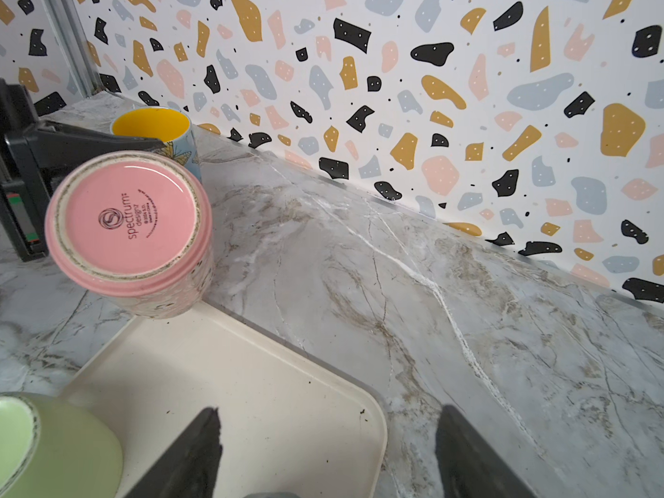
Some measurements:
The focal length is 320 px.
[request] Camera-relative depth: does the cream rectangular plastic tray at x=303, y=424 move closer or farther to get to the glazed pink ceramic mug?
[reply] Closer.
[request] Is your hand currently to the left of the glazed pink ceramic mug? True or false?
[reply] False.
[request] With the gripper held fixed, is a leftward move what the cream rectangular plastic tray at x=303, y=424 needs to line up with it? True or false?
[reply] False.
[request] To reach the cream rectangular plastic tray at x=303, y=424 in this image, which way should the glazed pink ceramic mug go vertically?
[reply] Down.
